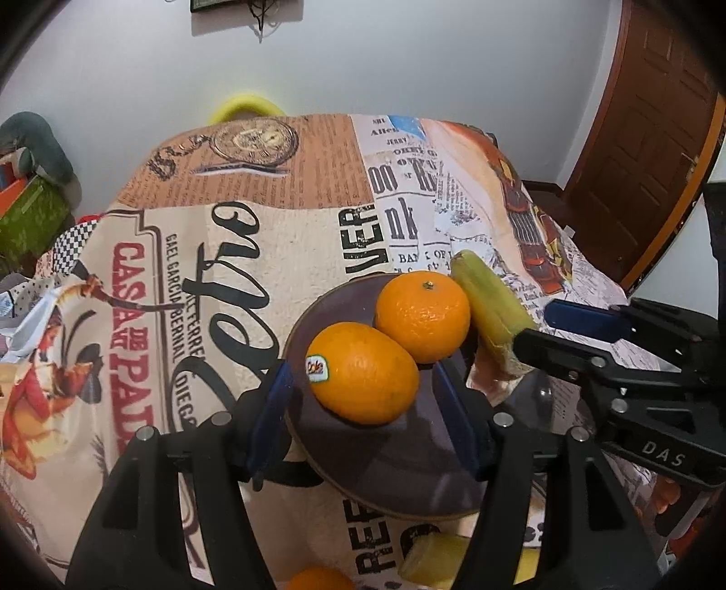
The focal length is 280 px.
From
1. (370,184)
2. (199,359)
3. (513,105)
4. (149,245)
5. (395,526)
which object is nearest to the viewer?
(395,526)

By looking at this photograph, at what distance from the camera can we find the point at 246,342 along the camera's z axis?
0.623 ft

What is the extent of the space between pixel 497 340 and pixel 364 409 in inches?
3.48

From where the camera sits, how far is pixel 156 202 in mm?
244

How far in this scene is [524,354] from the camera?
11.9cm

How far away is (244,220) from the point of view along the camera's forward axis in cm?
25.8

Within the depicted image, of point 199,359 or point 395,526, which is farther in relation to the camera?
point 199,359

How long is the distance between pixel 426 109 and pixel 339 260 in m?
1.182

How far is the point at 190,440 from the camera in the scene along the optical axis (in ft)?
0.208

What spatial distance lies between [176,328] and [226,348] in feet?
0.174

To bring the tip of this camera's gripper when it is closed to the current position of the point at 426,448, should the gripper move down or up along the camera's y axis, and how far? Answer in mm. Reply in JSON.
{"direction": "down", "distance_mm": 60}

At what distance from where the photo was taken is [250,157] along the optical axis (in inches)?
12.22

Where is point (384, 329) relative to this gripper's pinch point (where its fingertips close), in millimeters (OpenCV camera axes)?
(13, -11, 46)

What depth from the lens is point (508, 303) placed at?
0.164m

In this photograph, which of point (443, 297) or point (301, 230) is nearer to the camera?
point (443, 297)

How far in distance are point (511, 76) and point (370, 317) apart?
1541 mm

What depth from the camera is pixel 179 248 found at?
231 millimetres

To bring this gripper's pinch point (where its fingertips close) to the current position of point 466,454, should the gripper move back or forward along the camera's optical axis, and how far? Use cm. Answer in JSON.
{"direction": "back", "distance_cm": 6.0}

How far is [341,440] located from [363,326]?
6.7 cm

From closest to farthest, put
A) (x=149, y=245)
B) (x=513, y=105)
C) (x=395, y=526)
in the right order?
(x=395, y=526), (x=149, y=245), (x=513, y=105)

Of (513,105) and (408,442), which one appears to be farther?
(513,105)

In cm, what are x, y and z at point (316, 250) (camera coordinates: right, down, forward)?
(-4.5, -4.0, 26.3)

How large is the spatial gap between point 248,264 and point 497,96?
1.494 m

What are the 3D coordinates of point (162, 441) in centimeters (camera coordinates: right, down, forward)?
(-6.2, 4.6, 6.0)

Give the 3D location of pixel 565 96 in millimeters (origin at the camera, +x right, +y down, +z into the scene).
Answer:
(1253, -1219, 1063)

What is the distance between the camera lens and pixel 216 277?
0.707 ft

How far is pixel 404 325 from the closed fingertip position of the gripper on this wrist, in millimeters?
47
